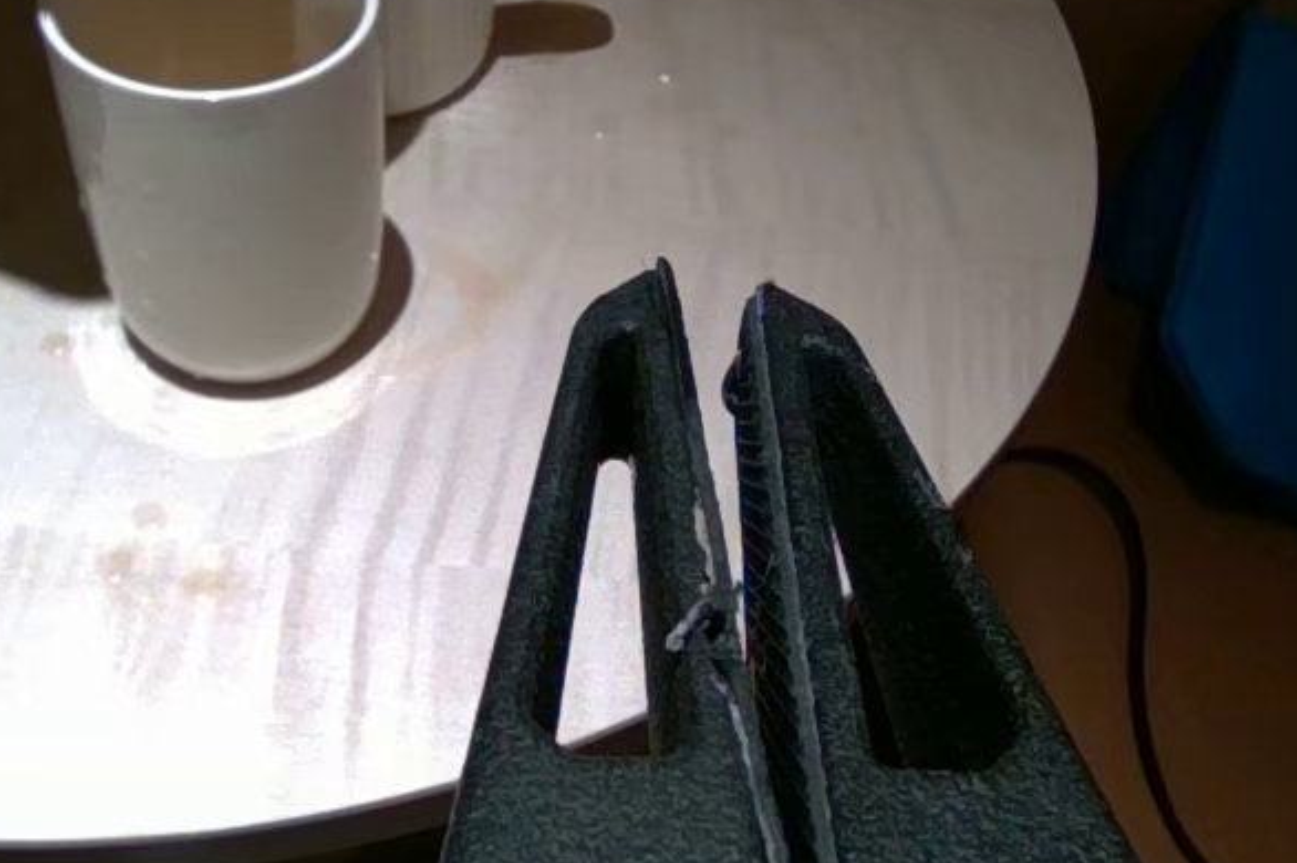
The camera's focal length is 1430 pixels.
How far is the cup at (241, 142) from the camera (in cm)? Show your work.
True size ≈ 7.0 cm
Endpoints: (70, 147), (382, 139)
Size in pixels = √((382 − 70)² + (147 − 139)²) = 312 px
Depth = focal length × true size ÷ size in pixels = 1430 × 7.0 ÷ 312 = 32.1 cm
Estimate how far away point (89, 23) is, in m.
0.320
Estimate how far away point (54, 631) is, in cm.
32.3
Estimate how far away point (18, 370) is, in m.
0.372
